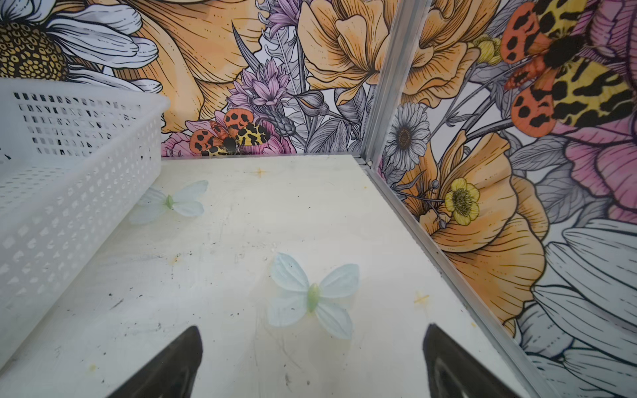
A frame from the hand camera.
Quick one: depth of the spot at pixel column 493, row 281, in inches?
11.9

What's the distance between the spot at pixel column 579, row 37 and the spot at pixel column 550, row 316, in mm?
262

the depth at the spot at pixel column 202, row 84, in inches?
14.8

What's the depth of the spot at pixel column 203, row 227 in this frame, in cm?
29.2

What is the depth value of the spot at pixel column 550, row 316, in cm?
24.6

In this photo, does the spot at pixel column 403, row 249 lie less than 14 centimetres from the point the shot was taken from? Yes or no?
No

